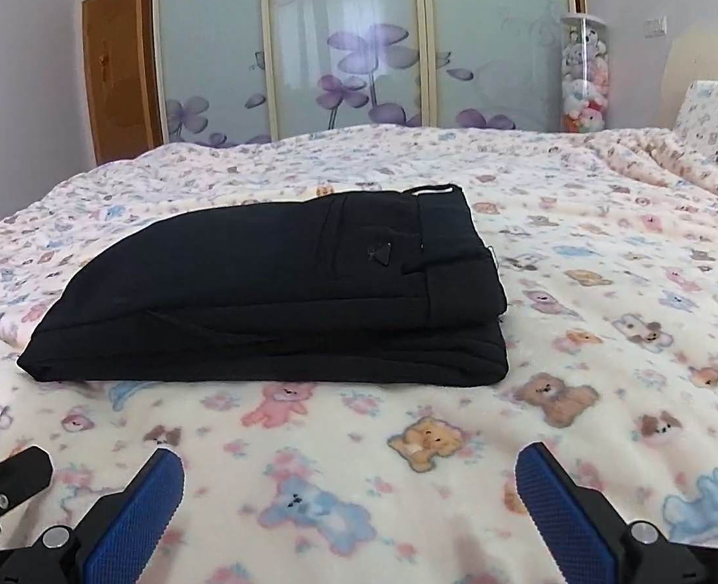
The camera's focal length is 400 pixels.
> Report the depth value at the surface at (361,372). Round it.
8 inches.
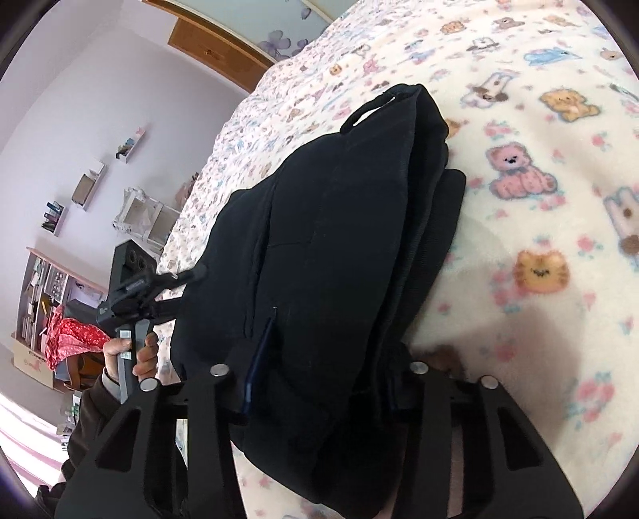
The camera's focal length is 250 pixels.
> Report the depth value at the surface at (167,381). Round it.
12 inches.
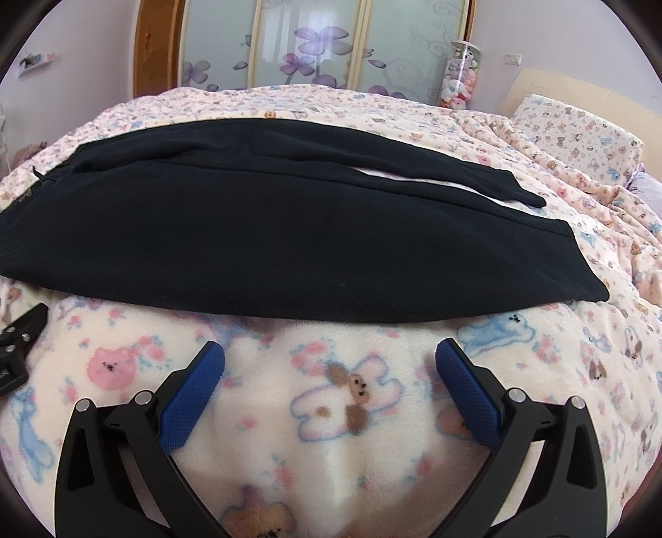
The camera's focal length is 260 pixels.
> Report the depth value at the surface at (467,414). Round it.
3 inches.
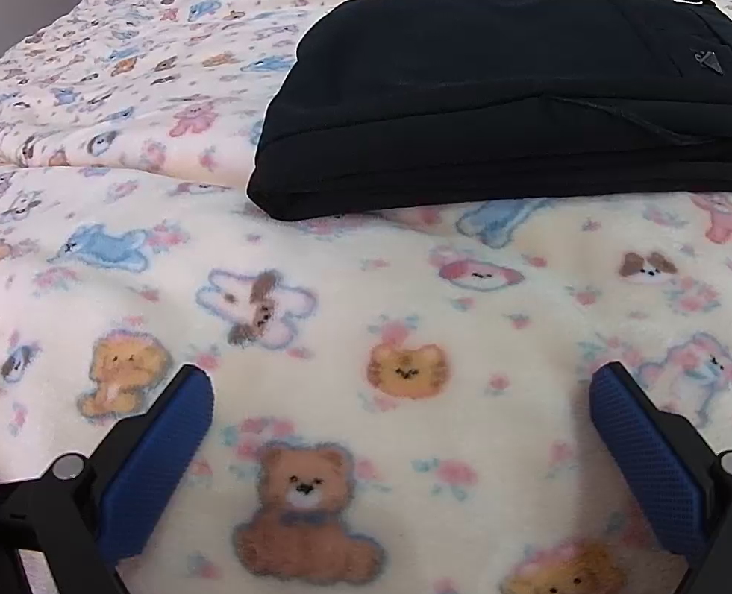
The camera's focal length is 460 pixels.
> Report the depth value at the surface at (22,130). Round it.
12 inches.
